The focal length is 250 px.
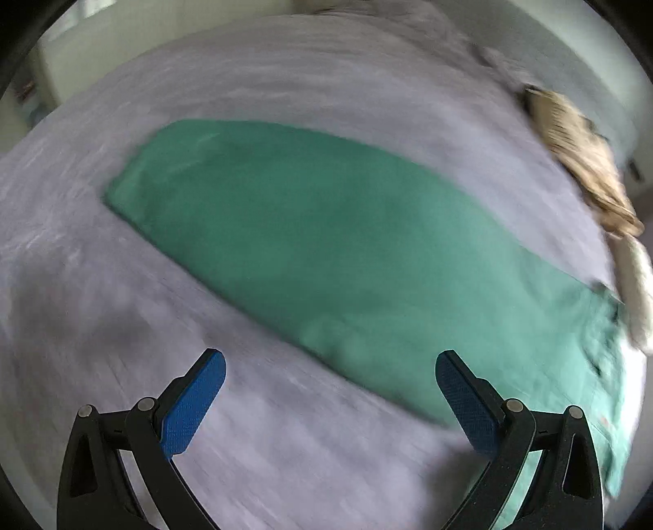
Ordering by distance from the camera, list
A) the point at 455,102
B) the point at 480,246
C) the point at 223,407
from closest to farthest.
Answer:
the point at 223,407
the point at 480,246
the point at 455,102

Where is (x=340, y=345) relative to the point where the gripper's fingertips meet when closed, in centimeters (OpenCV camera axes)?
(0.9, 0.8, 1.9)

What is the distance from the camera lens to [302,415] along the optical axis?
13.5cm

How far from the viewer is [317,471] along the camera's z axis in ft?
0.400

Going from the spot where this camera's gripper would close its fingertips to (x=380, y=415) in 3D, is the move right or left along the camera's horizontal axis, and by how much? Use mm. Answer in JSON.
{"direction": "right", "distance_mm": 34}

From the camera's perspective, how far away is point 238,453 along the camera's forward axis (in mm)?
118

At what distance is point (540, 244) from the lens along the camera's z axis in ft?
0.764

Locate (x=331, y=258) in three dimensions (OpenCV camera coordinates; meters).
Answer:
(0.003, -0.011, 0.165)

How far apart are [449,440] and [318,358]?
4.78 inches

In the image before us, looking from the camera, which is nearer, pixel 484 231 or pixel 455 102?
pixel 484 231

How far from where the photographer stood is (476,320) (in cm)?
17.5

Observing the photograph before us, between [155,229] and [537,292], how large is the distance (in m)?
0.372

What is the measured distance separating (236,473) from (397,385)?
118 mm

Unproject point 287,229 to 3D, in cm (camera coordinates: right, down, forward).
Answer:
(-2.7, -3.2, 16.9)

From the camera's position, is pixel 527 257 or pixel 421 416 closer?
pixel 421 416

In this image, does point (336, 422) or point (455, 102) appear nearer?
point (336, 422)

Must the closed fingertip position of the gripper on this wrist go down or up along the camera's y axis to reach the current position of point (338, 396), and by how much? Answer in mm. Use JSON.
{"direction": "down", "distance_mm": 40}

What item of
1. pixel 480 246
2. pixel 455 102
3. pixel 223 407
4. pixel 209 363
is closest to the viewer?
pixel 209 363

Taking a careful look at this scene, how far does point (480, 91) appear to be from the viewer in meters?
0.371

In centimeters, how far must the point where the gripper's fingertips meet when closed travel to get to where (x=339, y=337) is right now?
2.2

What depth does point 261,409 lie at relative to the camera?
5.21 inches

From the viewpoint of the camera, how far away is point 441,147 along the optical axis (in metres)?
0.243

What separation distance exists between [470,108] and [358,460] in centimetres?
51.6

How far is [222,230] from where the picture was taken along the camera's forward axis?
0.163 metres

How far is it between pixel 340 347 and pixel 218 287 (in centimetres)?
8.8

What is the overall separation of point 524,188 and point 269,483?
1.448 ft

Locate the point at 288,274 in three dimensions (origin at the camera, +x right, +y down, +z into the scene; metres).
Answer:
(-0.025, -0.001, 0.160)
